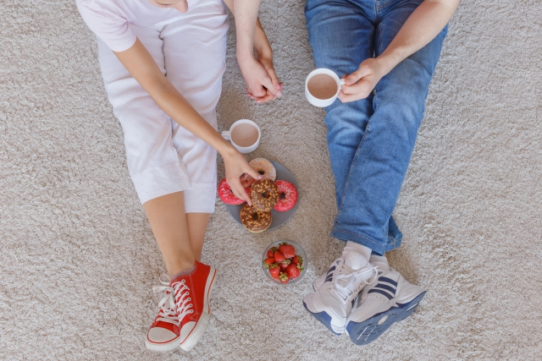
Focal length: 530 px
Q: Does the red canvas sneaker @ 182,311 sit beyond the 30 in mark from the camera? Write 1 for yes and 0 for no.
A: 1
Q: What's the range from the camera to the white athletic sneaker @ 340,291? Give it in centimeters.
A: About 131.6 cm from the camera.
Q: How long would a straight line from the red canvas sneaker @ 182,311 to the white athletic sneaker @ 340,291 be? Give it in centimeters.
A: It's about 38.9 cm.
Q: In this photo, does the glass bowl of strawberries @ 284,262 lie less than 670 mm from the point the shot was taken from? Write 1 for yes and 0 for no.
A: 0
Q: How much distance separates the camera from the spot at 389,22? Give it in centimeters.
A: 136.1 cm, roughly.
